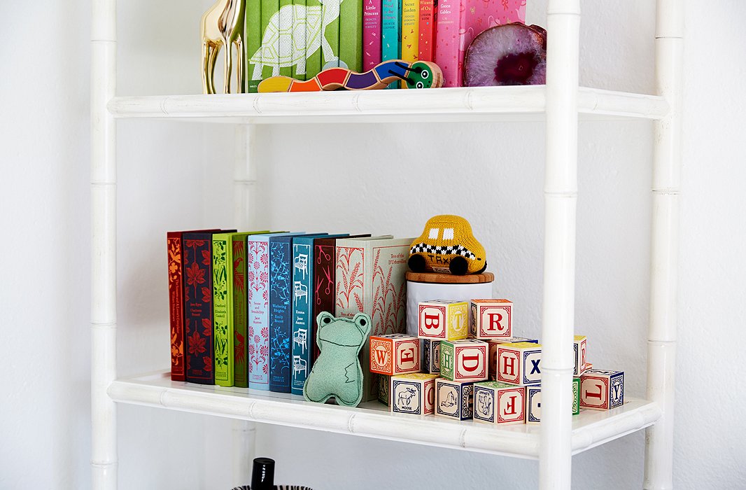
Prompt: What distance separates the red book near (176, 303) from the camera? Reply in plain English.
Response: Looking through the camera, the red book near (176, 303) is about 1.77 m away.

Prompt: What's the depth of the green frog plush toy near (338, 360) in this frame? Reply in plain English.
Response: In camera coordinates, the green frog plush toy near (338, 360) has a depth of 1.63 m.

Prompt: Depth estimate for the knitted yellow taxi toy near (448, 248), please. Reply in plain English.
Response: Measured from the camera, the knitted yellow taxi toy near (448, 248) is 1.65 m away.

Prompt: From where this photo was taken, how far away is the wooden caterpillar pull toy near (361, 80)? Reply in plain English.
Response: By my estimate, the wooden caterpillar pull toy near (361, 80) is 1.61 m from the camera.

